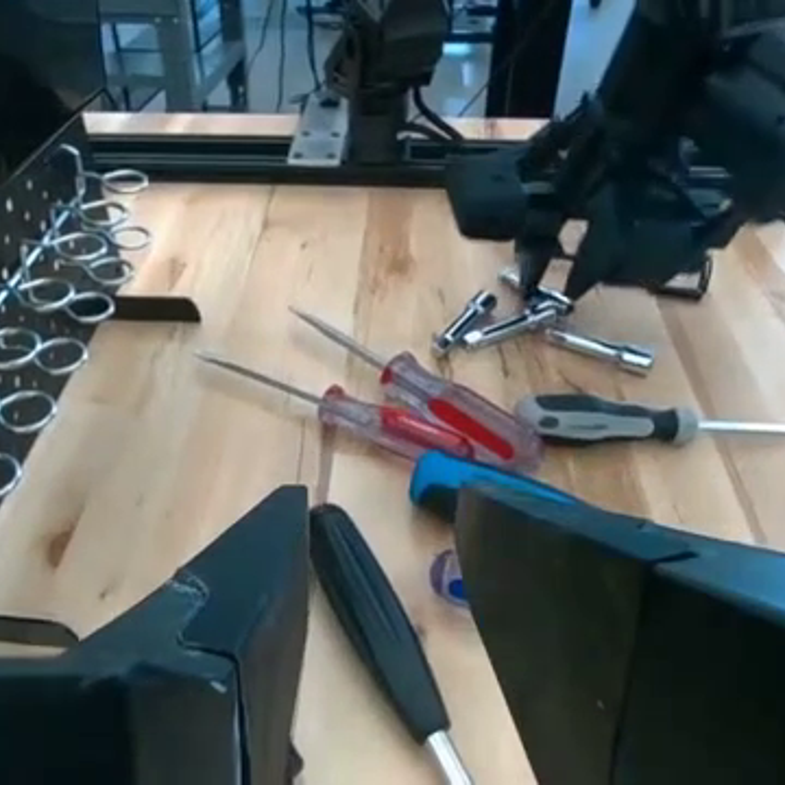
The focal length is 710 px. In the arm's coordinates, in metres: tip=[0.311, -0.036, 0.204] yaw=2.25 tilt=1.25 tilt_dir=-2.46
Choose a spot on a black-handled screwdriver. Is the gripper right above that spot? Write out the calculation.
Black-handled screwdriver: at (376, 622)
Going straight down, the gripper lands: below the image
Error right in the image ≈ 0.007 m
Error up in the image ≈ 0.109 m
Image right, in the arm's axes = (cos(yaw), sin(yaw)) = (cos(2.25), sin(2.25)) = (-0.628, 0.778)
Image up, in the arm's axes = (-sin(yaw), cos(yaw)) = (-0.778, -0.628)
Move = error right · image right + error up · image up = 0.007 · (-0.628, 0.778) + 0.109 · (-0.778, -0.628) = (-0.089, -0.063) m
Goal = tip + move = (0.311, -0.036) + (-0.089, -0.063) = (0.222, -0.099) m
Length of the move = √((-0.089)² + (-0.063)²) = 0.109 m
Lined up (within 0.02 m)? 0.109 ≥ 0.02, so no
